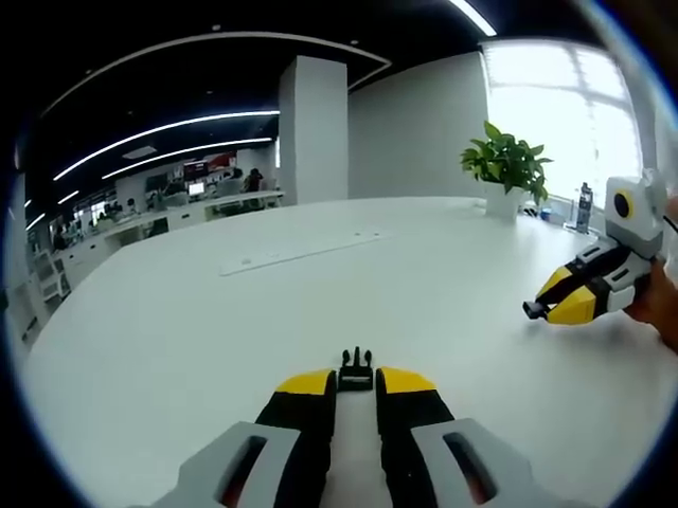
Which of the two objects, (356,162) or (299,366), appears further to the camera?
(356,162)

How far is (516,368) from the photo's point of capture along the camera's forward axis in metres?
0.112

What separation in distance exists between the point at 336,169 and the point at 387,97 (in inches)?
55.13

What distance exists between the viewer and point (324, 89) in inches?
92.52

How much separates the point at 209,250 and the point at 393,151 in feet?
10.056

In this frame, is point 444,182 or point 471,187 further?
point 444,182

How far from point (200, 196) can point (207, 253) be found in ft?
11.669

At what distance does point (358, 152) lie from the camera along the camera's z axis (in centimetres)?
342.2

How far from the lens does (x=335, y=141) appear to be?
8.897ft

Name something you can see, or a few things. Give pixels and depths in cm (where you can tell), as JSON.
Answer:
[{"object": "green leafy plant", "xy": [506, 162], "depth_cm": 57.6}, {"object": "bright window", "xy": [560, 106]}, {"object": "white square pillar", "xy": [314, 129], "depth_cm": 250.4}]

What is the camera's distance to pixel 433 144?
2.273 m

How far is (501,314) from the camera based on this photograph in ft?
0.564

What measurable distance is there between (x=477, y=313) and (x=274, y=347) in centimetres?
17.3

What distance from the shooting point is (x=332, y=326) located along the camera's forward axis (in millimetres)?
170

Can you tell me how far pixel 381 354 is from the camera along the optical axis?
14.2 cm

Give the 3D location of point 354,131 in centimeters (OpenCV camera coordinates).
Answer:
(9.9, -230.2, 338.1)

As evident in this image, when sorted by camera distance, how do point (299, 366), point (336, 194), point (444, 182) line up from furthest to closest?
point (336, 194) → point (444, 182) → point (299, 366)

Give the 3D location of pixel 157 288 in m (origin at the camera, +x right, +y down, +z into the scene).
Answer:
(-0.247, 0.029, 0.212)
